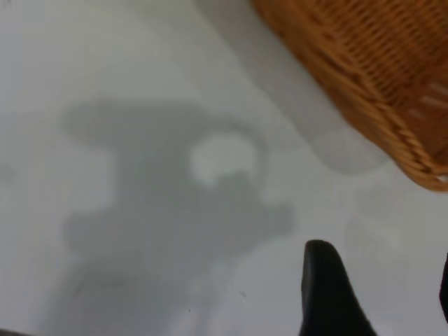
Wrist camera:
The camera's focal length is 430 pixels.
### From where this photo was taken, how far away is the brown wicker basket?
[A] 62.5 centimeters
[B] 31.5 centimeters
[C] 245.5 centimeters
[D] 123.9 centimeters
B

